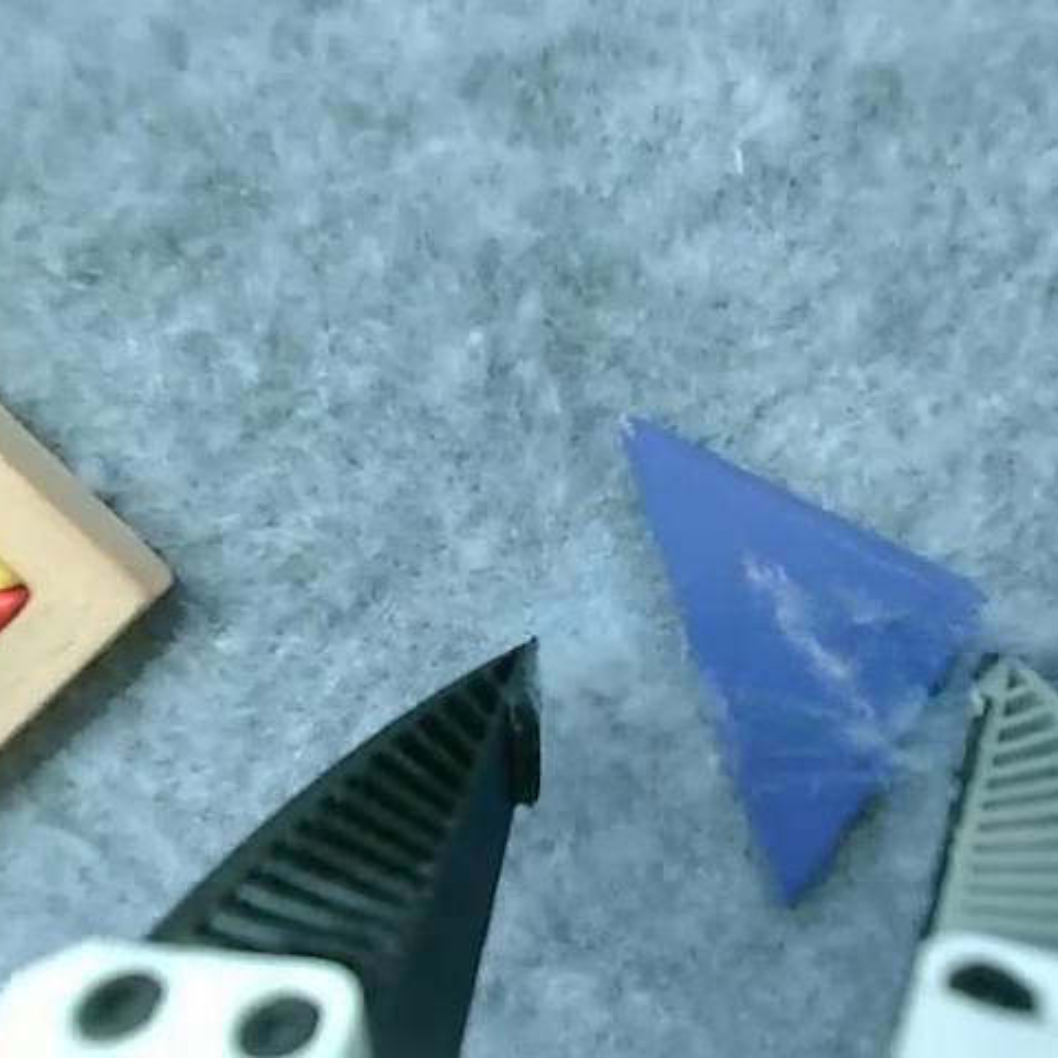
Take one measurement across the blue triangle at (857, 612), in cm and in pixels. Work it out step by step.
True span ≈ 3.5 cm
Edges: (699, 666), (962, 577)
Span in the image = √((962 - 699)² + (666 - 577)²) = 278 px
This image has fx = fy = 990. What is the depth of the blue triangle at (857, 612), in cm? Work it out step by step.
Distance = focal length × true span / span in the image = 990 × 3.5 / 278 = 12.5 cm
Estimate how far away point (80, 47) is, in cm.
11.2
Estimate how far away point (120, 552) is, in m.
0.12
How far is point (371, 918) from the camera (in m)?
0.09
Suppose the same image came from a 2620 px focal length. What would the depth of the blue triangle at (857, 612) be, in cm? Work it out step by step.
Distance = focal length × true span / span in the image = 2620 × 3.5 / 278 = 33.0 cm
